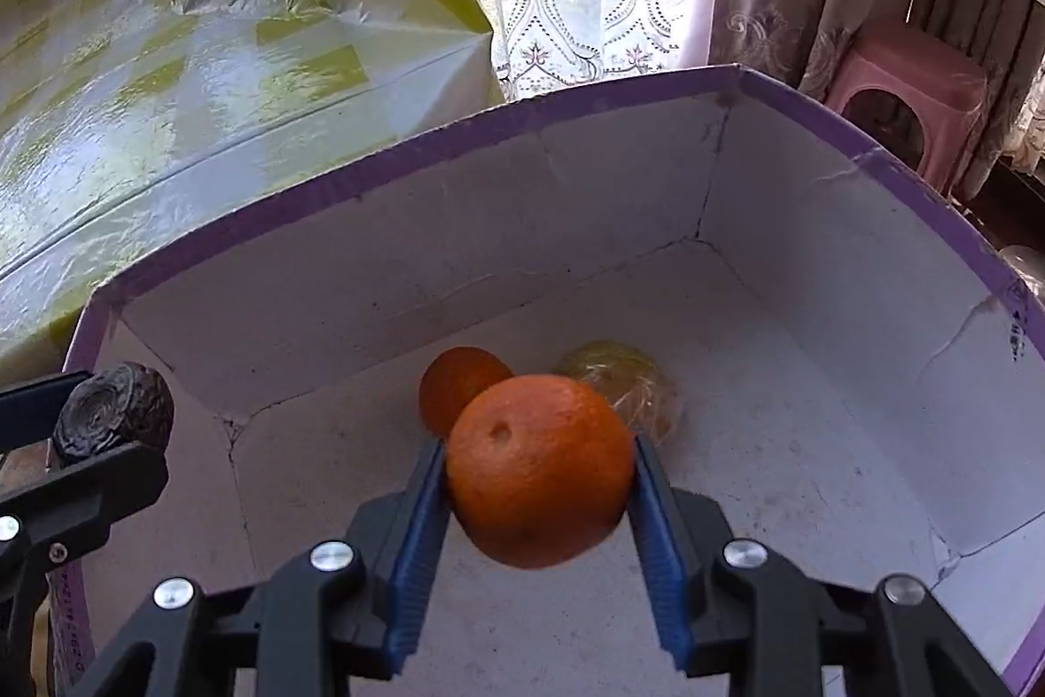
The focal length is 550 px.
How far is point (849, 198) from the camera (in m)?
0.208
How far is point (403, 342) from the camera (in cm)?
26.6
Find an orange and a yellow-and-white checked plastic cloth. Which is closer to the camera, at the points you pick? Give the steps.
Orange: pixel (540, 465), depth: about 9.6 cm
Yellow-and-white checked plastic cloth: pixel (259, 17), depth: about 31.4 cm
Depths: 9.6 < 31.4
Closer: orange
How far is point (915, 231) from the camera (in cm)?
18.4
